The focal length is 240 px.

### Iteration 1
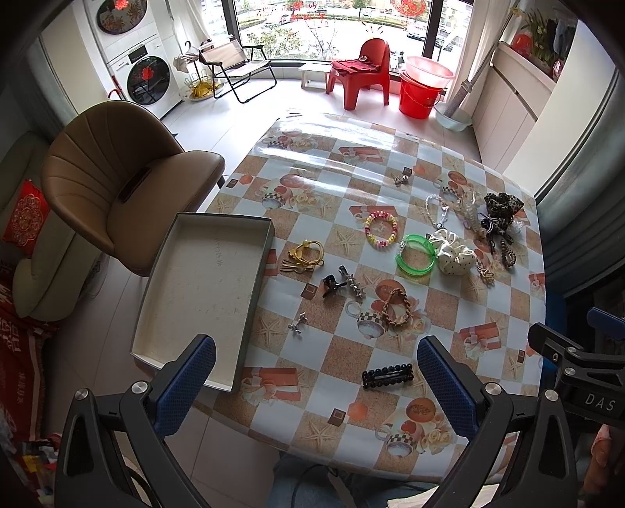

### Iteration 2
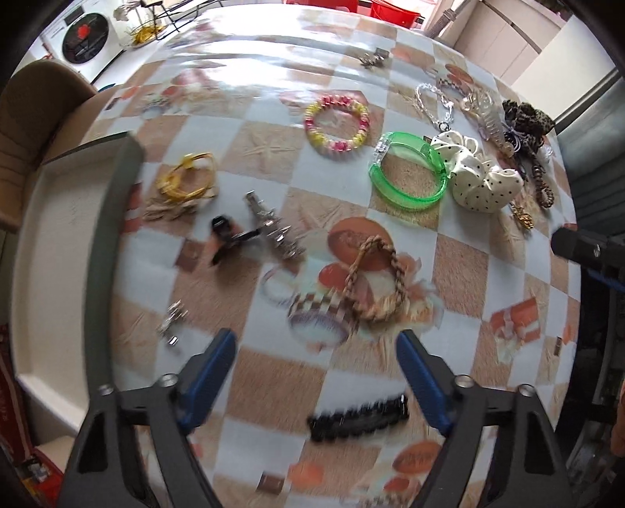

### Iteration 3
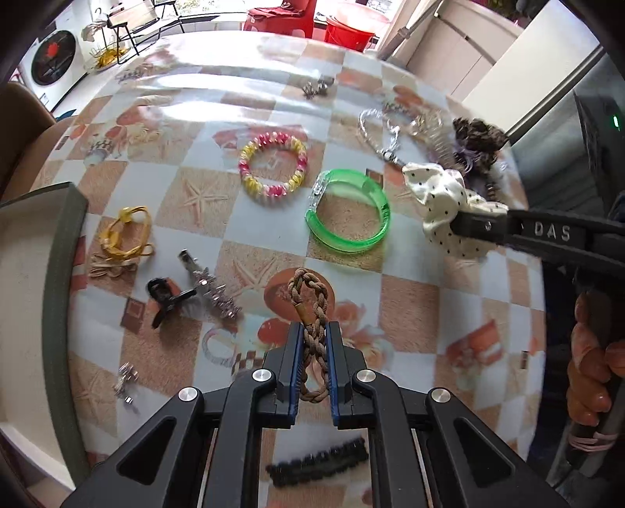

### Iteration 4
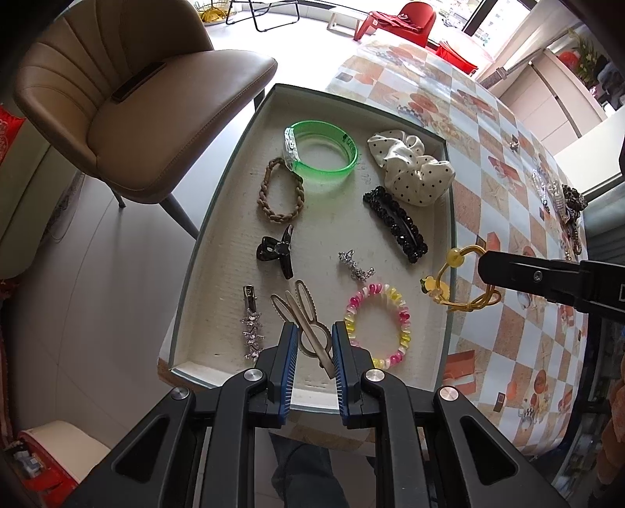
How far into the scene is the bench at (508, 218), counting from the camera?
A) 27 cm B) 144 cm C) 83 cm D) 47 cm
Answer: A
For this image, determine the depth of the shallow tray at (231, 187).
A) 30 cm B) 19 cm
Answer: B
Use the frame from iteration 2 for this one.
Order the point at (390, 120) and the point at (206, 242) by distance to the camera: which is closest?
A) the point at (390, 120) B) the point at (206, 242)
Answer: B
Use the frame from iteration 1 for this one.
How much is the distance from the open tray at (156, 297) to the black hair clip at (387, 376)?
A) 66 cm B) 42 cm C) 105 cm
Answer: B
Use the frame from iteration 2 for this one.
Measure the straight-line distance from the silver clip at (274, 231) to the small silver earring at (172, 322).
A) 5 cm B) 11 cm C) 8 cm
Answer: B
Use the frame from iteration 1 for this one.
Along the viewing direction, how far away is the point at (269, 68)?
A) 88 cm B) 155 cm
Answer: B
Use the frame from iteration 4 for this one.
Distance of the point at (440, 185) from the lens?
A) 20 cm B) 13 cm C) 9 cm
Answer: A
